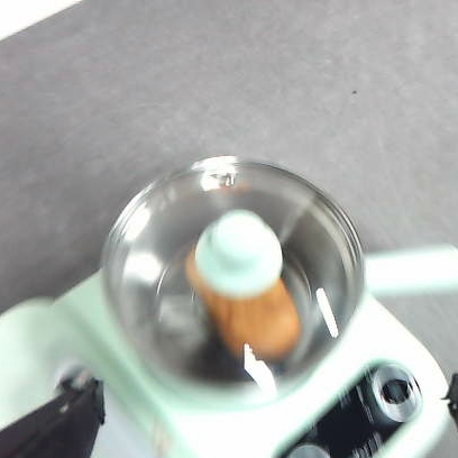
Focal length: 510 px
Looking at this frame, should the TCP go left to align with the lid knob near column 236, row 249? Yes
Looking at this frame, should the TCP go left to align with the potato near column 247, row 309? Yes
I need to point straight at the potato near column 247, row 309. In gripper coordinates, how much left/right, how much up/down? 2.0cm to the left / 5.8cm down
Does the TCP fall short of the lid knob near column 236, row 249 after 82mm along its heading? Yes
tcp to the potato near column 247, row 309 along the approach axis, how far About 17.2cm
